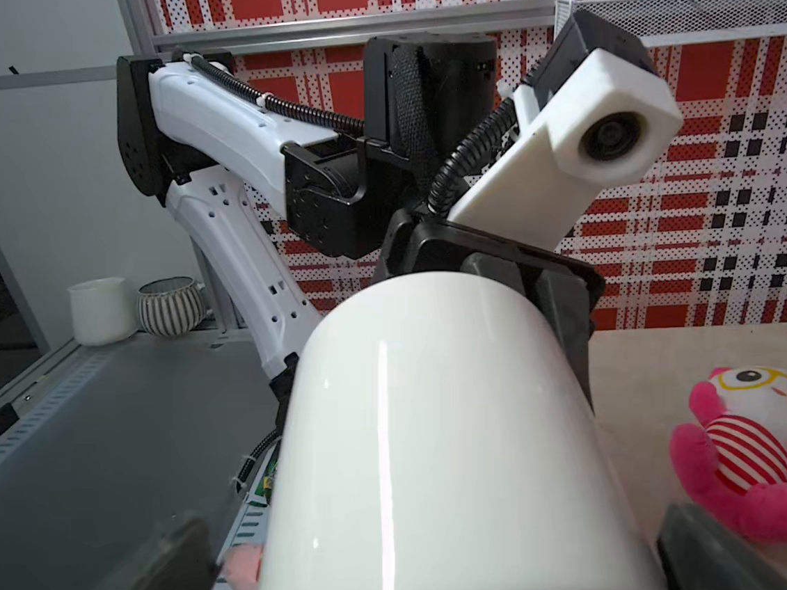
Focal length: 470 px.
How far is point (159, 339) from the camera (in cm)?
81.1
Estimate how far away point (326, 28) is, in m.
0.61
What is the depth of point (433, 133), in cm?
22.9
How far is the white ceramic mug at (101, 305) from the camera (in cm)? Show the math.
Real size ~ 10.2 cm
Edges: (97, 279), (107, 343)
Size in the image = sqrt((107 - 97)**2 + (343 - 279)**2) = 65 px
Distance from the camera = focal length * real size / size in the image = 470 * 10.2 / 65 = 73.8 cm
